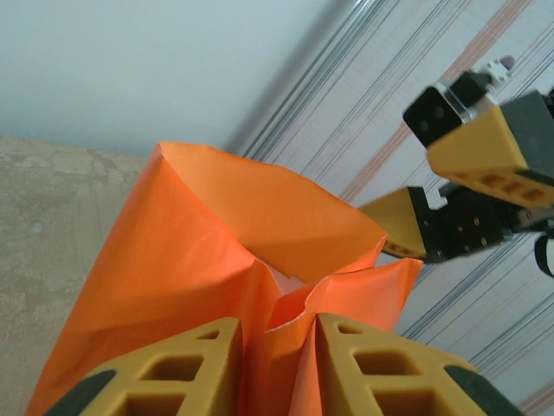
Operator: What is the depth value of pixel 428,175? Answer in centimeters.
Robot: roughly 69.6 centimeters
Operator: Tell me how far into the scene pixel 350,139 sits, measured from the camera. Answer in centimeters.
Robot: roughly 76.1 centimeters
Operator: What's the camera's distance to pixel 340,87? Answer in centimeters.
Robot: roughly 76.8 centimeters
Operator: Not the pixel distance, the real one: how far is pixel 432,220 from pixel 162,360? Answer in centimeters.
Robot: roughly 25.2 centimeters
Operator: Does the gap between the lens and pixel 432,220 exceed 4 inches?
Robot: yes
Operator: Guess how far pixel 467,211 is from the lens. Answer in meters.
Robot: roughly 0.245 meters
